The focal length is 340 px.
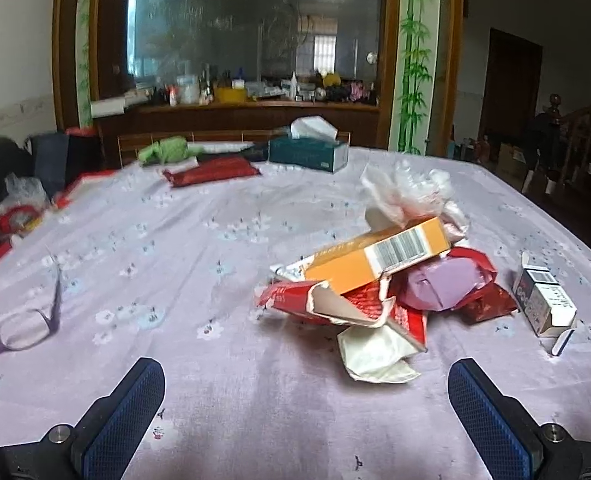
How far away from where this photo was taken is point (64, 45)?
3.686 feet

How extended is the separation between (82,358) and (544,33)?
590.5 cm

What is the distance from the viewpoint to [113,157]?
1.308 m

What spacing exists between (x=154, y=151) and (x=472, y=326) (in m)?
0.673

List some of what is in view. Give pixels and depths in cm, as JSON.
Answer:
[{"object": "dark red packet", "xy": [211, 170], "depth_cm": 60.0}, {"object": "teal tissue box", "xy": [309, 151], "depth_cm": 65.3}, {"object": "orange carton", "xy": [380, 255], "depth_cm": 22.5}, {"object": "crumpled cream paper", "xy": [375, 356], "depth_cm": 19.8}, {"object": "table", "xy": [200, 249], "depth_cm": 37.2}]

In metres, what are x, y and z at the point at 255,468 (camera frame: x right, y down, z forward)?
(-0.023, 0.125, 0.153)

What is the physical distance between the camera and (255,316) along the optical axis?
10.81 inches

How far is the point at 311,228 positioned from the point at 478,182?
0.481m

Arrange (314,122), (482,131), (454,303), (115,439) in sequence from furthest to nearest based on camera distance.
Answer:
1. (482,131)
2. (314,122)
3. (454,303)
4. (115,439)

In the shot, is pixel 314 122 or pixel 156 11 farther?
pixel 156 11

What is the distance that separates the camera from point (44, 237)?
0.397 meters

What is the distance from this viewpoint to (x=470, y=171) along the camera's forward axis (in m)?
0.753

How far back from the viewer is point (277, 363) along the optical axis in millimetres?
228

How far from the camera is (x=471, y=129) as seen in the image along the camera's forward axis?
4.257 metres

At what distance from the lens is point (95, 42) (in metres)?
1.100

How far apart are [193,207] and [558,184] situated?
346.7 centimetres

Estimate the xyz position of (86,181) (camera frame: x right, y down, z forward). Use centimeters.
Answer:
(-83.0, -24.4, 113.5)

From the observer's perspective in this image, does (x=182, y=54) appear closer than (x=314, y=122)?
No
